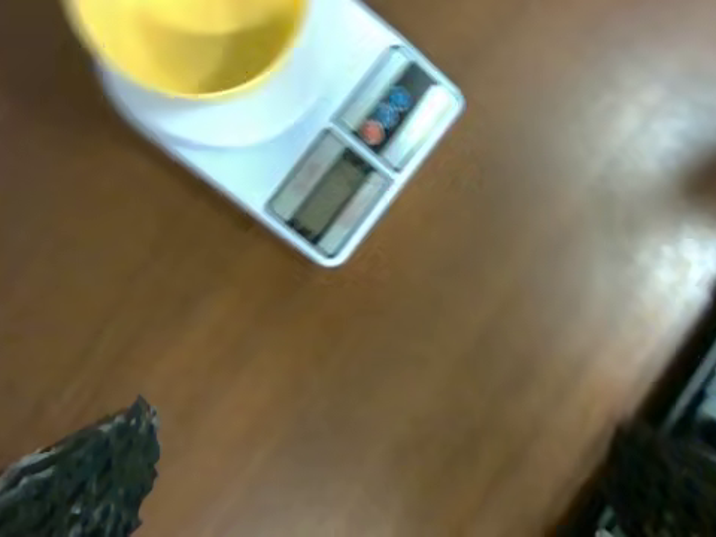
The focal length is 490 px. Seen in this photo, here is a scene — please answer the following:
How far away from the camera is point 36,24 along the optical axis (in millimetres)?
328

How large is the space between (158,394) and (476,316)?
225mm

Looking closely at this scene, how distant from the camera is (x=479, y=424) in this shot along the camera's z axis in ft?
1.142

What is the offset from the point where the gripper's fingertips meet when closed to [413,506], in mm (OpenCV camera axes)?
(35, 137, 250)

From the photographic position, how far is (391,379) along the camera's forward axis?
0.343m

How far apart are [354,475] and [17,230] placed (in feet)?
0.909

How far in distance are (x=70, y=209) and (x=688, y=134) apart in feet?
1.487

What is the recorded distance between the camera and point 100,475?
0.080 m

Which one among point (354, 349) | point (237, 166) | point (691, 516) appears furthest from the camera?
point (354, 349)

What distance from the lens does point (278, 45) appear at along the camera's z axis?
28.2cm

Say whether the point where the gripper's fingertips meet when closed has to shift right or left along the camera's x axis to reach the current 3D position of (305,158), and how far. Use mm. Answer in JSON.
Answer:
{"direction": "left", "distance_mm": 39}

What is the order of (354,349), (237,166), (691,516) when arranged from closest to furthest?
(691,516) < (237,166) < (354,349)

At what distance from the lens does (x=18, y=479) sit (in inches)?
2.68

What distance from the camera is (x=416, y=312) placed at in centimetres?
34.5

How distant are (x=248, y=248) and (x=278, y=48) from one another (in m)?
0.129

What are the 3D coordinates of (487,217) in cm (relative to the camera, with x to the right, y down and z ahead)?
(9.5, -3.8, 34.9)

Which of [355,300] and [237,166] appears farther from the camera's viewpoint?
[355,300]

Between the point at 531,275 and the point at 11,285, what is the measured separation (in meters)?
0.354

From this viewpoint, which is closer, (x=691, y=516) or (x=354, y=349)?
(x=691, y=516)

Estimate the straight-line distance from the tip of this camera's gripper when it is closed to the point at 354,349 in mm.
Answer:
248

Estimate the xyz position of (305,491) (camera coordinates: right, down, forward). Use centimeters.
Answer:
(-3.6, 15.5, 33.9)

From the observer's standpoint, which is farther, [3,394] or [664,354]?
[664,354]

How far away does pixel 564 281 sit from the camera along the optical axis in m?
0.353

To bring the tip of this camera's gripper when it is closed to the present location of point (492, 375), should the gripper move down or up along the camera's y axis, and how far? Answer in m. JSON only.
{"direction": "down", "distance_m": 0.044}

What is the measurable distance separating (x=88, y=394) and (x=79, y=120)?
181 millimetres

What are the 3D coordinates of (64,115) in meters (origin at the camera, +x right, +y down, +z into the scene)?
(-0.192, -0.100, 0.329)

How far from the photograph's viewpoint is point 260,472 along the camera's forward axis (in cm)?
33.7
